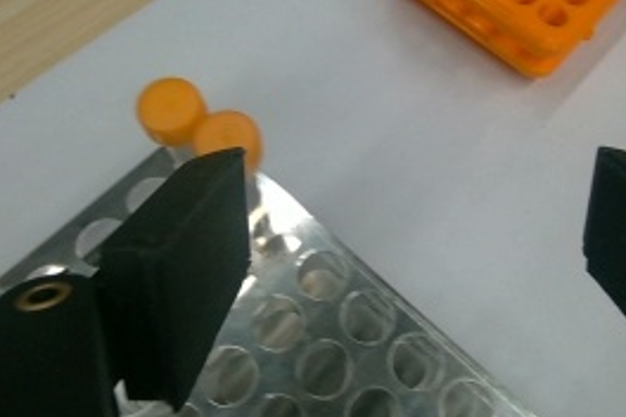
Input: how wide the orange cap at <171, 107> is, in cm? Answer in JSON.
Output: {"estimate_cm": 2.0}
